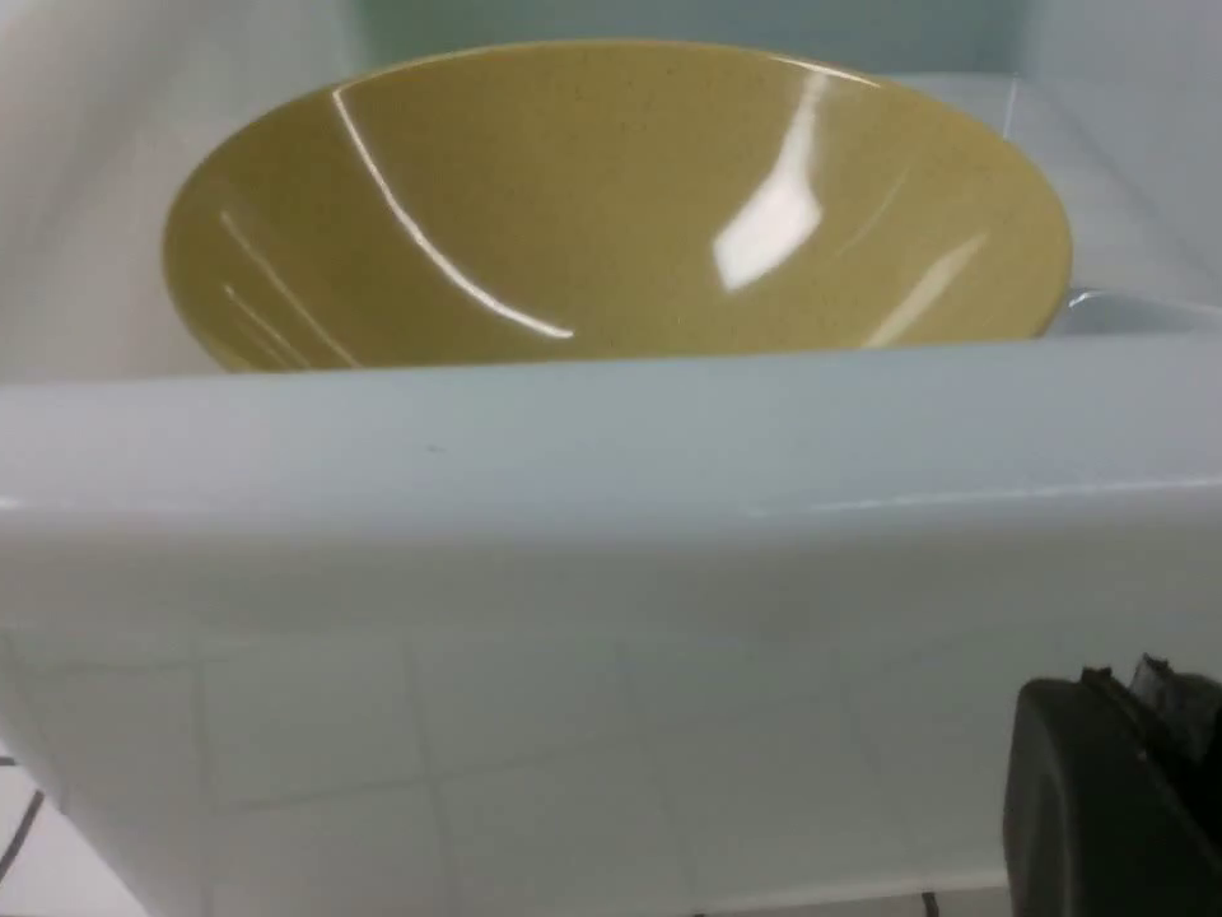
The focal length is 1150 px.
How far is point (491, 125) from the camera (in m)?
0.374
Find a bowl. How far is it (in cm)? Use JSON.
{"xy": [555, 199], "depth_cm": 37.7}
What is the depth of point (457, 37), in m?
0.564
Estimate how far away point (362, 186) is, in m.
0.343
